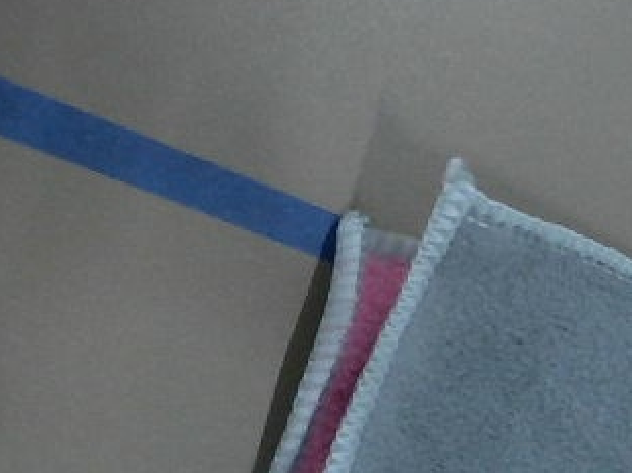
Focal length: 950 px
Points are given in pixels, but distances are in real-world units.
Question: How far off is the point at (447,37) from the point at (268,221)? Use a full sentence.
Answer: Going straight from the point at (268,221) to the point at (447,37) covers 6 cm.

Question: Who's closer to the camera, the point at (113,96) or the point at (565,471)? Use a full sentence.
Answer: Measured from the camera, the closer of the point at (113,96) and the point at (565,471) is the point at (113,96).

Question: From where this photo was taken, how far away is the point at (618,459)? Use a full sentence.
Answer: The camera is separated from the point at (618,459) by 24 cm.

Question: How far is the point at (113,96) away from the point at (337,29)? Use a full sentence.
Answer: The estimated distance from the point at (337,29) to the point at (113,96) is 5 cm.

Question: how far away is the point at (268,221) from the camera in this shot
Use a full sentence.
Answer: The distance between the lens and the point at (268,221) is 20 cm.

